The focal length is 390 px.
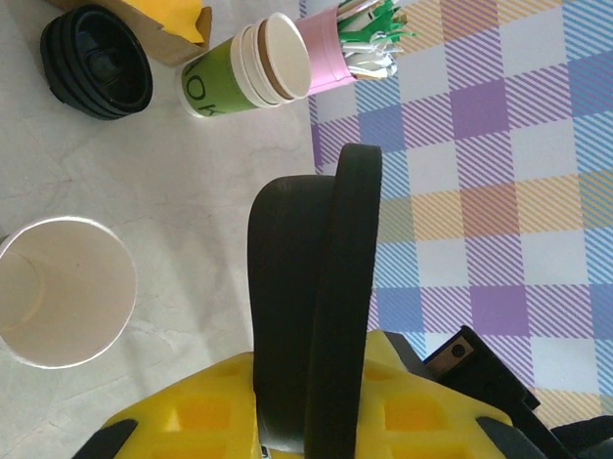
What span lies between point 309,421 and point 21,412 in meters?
0.329

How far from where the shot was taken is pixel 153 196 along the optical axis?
41.0 centimetres

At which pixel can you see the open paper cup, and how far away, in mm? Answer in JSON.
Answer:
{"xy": [62, 291], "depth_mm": 287}

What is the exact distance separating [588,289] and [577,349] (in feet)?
0.330

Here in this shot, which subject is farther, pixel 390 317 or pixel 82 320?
pixel 390 317

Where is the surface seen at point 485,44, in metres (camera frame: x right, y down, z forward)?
(0.308, -0.319, 0.662)

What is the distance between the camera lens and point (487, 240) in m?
0.677

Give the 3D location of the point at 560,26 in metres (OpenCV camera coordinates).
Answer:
(0.403, -0.322, 0.612)

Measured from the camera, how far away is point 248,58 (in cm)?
38.3

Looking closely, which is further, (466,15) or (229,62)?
(466,15)

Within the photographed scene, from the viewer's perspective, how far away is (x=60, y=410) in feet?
1.015

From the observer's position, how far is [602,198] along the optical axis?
0.598 m

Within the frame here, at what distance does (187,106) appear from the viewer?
0.457 metres

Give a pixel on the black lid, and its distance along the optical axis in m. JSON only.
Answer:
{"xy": [106, 62], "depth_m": 0.343}

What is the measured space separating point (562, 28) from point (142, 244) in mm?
700

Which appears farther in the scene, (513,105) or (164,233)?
(513,105)

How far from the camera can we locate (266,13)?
64.5cm

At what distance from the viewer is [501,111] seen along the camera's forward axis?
65.6 cm

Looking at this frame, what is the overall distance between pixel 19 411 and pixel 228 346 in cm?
24.0
